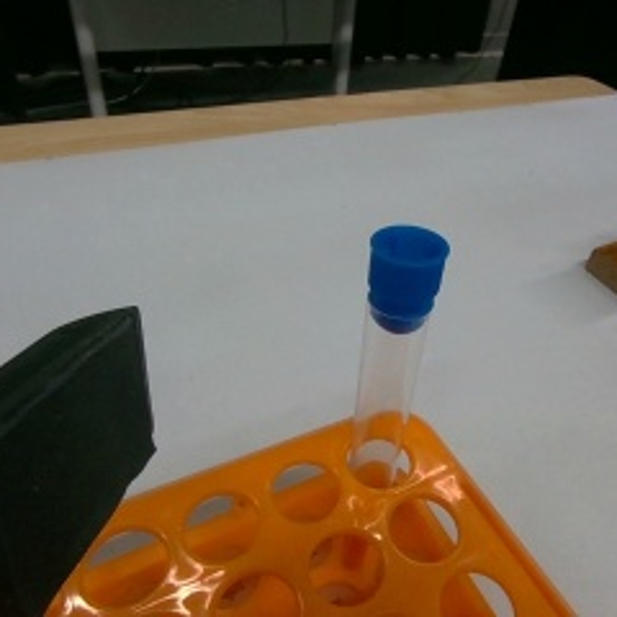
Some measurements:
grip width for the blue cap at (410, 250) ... 0.6 inches
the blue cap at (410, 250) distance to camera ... 4.6 inches
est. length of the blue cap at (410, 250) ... 0.9 inches
